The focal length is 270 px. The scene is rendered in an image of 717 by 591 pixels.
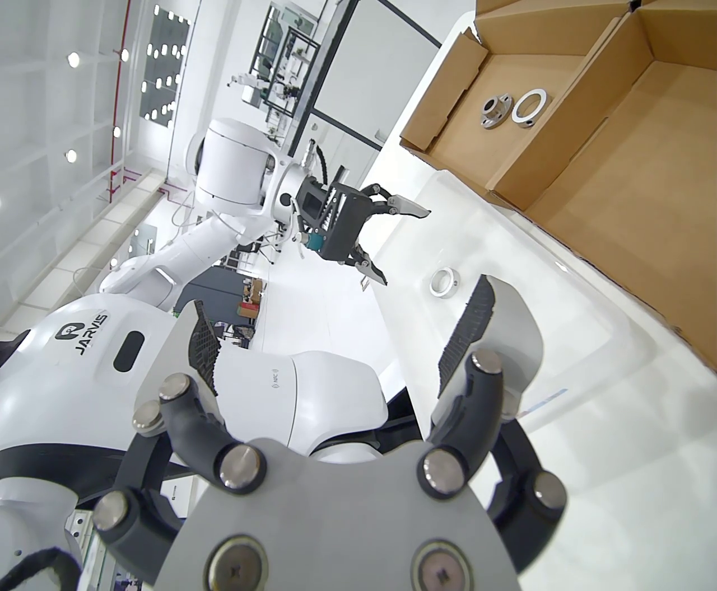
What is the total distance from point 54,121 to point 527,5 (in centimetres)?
601.4

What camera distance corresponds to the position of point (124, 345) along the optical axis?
14.81 inches

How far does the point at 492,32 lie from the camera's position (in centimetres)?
41.9

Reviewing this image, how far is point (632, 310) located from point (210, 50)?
708.1 centimetres

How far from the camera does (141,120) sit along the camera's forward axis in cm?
531.8

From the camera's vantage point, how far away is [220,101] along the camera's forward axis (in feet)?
17.787

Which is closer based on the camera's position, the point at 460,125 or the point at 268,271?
the point at 460,125

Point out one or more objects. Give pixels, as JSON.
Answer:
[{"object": "ring", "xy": [446, 282]}]

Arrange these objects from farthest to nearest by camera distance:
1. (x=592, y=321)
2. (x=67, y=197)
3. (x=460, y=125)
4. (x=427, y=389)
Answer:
1. (x=67, y=197)
2. (x=460, y=125)
3. (x=427, y=389)
4. (x=592, y=321)

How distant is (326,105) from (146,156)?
6.764 m

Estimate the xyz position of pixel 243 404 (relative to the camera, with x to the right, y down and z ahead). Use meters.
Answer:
(-0.161, 0.192, 0.424)

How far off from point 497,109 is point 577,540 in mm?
541

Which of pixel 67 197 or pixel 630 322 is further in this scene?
pixel 67 197

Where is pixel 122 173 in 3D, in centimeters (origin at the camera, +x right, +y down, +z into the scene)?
(-466.0, -232.1, 548.6)

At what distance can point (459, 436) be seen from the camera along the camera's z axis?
62 mm

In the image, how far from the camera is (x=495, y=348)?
78 millimetres

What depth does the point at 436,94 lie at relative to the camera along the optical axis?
50.9cm

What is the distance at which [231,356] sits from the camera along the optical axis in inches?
19.01
